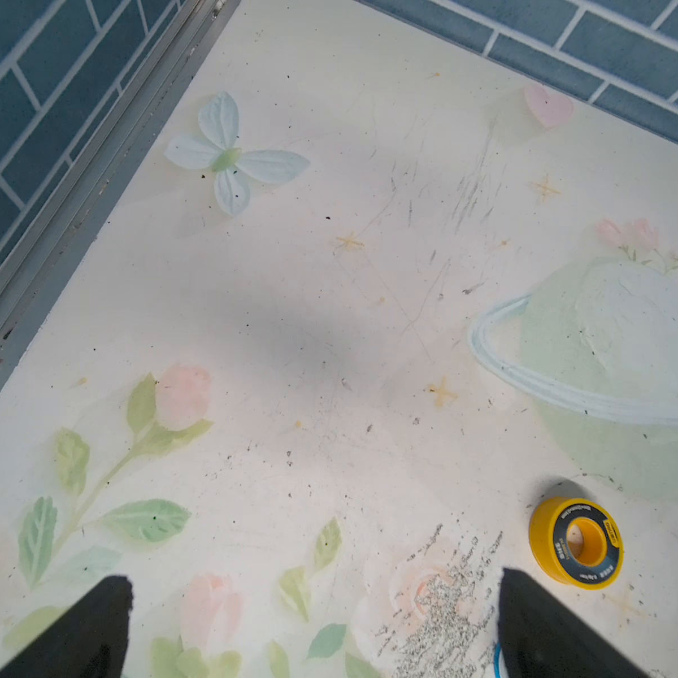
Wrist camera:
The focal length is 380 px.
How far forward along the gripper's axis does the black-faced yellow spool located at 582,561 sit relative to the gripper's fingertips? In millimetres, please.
About 113mm.
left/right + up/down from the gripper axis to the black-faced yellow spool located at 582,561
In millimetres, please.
Right: 186mm, down: 143mm.
